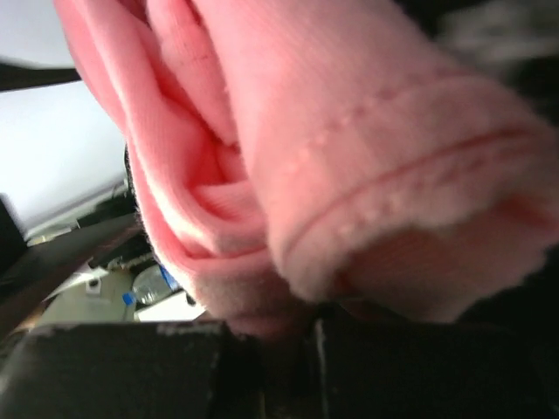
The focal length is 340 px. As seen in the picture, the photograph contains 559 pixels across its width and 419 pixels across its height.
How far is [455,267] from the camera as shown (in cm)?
6.5

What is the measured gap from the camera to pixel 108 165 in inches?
30.02

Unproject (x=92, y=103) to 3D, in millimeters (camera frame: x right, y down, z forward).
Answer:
(-353, -203, 627)

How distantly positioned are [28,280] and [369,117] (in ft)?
0.642

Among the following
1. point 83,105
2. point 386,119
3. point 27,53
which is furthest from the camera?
point 83,105

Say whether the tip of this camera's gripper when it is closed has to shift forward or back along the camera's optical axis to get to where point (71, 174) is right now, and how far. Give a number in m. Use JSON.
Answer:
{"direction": "forward", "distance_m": 0.577}

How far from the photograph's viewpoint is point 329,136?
0.063 m

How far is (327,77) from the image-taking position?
6.3cm

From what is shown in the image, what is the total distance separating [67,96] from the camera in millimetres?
593

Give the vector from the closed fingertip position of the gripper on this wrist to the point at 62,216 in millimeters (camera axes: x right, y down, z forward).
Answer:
(-528, -11, 664)

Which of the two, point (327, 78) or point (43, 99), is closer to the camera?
point (327, 78)

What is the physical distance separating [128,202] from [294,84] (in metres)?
0.473

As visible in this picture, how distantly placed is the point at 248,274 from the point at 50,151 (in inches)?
29.21

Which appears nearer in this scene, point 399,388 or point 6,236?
point 399,388

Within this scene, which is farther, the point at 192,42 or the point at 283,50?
the point at 192,42

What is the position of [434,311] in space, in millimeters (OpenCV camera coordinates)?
(32, 20, 71)

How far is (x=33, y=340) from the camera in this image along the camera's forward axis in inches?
1.32

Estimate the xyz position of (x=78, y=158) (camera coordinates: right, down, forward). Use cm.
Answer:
(-42.5, -11.4, 70.4)

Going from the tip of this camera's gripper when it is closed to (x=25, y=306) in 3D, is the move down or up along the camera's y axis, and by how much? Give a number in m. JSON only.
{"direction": "down", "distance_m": 0.028}

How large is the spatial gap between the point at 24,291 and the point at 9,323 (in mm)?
16

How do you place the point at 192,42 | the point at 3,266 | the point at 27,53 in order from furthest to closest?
1. the point at 27,53
2. the point at 3,266
3. the point at 192,42

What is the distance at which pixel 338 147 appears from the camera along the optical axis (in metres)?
0.062

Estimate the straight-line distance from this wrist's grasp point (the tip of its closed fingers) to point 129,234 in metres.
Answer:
0.115

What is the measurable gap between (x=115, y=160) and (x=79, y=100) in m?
0.174

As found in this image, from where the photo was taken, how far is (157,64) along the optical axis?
9.5cm

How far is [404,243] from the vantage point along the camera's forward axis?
0.205ft
